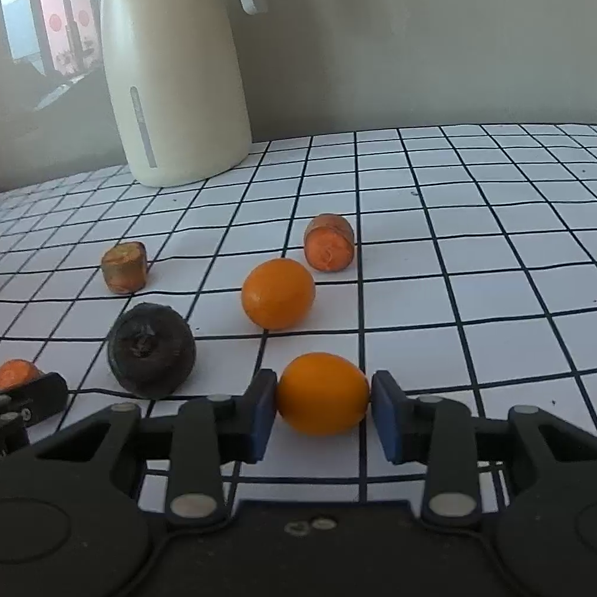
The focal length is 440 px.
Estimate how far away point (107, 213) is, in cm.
37.0
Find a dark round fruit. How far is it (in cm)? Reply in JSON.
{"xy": [150, 343], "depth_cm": 17.9}
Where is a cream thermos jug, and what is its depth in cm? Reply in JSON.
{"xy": [170, 55], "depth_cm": 33.0}
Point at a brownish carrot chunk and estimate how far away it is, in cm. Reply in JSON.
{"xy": [124, 266], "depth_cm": 24.8}
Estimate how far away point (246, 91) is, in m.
0.471
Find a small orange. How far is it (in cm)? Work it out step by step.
Position in the image: (320, 391)
Opposite edges: (322, 352), (322, 435)
Apparent span = 435 − 352 = 83 px
Actual span ≈ 2.7 cm
Depth = focal length × actual span / apparent span = 440 × 2.7 / 83 = 14.3 cm
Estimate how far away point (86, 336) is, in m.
0.226
